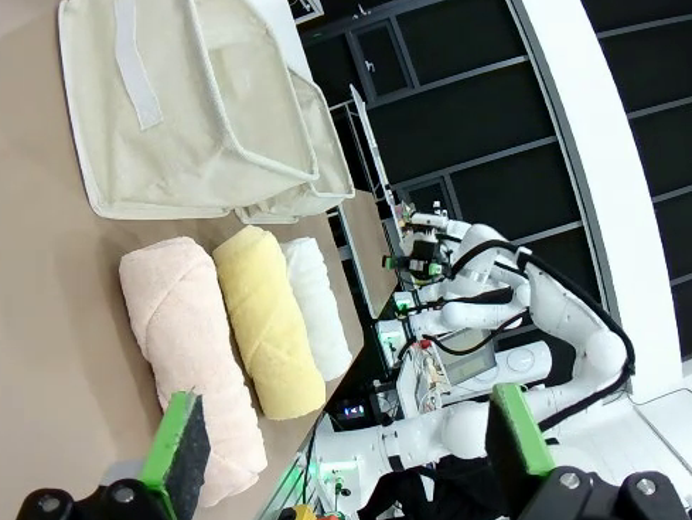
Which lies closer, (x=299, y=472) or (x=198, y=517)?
(x=198, y=517)

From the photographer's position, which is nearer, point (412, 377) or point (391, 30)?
point (412, 377)

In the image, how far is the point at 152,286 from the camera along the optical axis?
37.1 cm

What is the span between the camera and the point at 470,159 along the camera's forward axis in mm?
4100

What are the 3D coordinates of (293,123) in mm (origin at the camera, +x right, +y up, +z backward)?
(-66, 172, -633)

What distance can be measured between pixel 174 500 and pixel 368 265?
7.016 ft

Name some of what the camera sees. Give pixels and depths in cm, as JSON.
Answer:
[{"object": "pink towel", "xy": [193, 347], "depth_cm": 37.4}]

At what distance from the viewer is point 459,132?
4083 millimetres

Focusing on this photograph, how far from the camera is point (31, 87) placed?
337 millimetres

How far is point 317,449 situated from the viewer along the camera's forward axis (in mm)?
1084

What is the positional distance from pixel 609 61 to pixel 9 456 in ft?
14.510

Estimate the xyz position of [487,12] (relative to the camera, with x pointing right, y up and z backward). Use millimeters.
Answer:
(1177, 2046, -3810)

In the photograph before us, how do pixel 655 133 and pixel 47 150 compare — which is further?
pixel 655 133

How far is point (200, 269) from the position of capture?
0.398 meters

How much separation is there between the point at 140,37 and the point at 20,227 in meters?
0.180

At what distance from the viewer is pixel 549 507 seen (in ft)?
0.297

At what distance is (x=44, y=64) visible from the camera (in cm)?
35.8

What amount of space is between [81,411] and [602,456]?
3786mm
